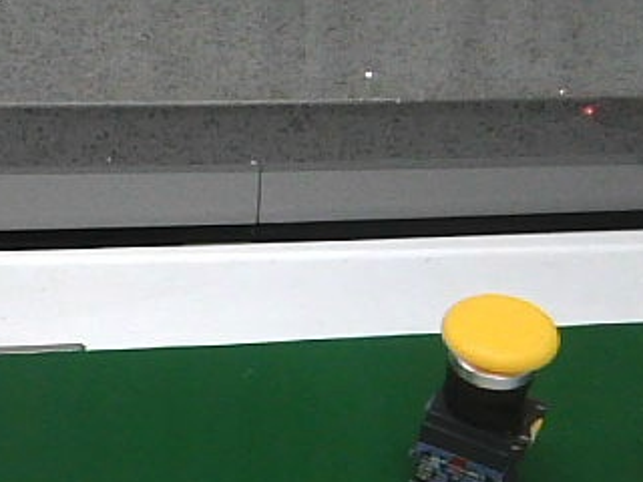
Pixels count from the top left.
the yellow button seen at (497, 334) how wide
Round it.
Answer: 4 centimeters
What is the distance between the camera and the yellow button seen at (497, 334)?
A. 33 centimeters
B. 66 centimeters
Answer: A
